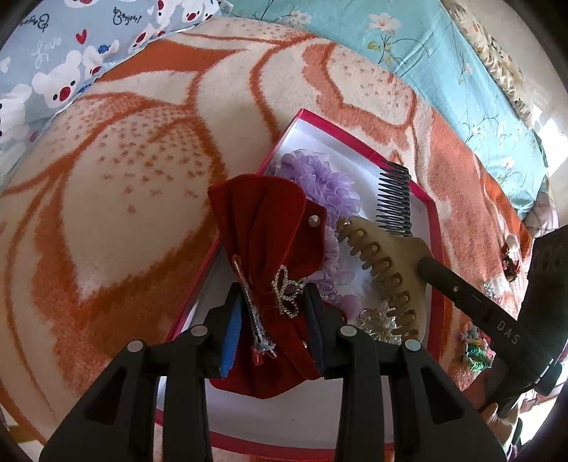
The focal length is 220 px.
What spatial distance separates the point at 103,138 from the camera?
0.146 metres

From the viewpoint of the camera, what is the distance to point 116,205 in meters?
0.128

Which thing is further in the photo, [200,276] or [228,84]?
[228,84]

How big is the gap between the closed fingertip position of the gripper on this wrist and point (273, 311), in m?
0.024

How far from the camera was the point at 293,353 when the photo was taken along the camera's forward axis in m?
0.103

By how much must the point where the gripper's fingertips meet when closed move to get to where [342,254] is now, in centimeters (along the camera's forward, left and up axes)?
(2.8, -5.2, 1.8)

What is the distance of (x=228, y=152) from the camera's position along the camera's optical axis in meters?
0.186

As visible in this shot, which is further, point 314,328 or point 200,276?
point 200,276

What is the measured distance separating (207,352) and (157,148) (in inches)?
6.56

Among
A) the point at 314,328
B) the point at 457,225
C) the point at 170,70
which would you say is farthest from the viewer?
the point at 457,225

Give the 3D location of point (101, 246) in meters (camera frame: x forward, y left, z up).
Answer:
(0.113, 0.114, -0.009)

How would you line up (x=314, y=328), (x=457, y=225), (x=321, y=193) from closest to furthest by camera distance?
1. (x=314, y=328)
2. (x=321, y=193)
3. (x=457, y=225)

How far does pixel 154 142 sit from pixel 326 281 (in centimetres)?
18.2

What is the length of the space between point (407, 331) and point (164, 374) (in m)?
0.153

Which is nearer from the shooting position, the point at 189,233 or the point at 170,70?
the point at 189,233

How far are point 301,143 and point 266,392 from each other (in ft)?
0.708

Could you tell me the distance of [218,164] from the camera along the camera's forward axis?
17.6 centimetres

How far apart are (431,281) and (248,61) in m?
0.362

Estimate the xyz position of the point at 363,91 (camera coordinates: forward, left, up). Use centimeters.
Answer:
(31.8, -16.6, 26.0)

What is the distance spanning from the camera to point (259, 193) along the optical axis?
0.113 metres

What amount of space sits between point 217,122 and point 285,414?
0.839ft

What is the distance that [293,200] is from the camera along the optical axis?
0.369 ft

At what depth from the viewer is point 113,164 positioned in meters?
0.140

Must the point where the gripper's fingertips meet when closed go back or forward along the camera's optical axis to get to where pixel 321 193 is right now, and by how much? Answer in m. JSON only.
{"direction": "forward", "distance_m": 0.028}

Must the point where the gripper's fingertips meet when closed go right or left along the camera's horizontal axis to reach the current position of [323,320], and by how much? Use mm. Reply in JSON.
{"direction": "right", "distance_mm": 21}

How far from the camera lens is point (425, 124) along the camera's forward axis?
1.089 feet

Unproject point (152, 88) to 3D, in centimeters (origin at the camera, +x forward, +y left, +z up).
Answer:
(19.4, 14.6, 17.5)
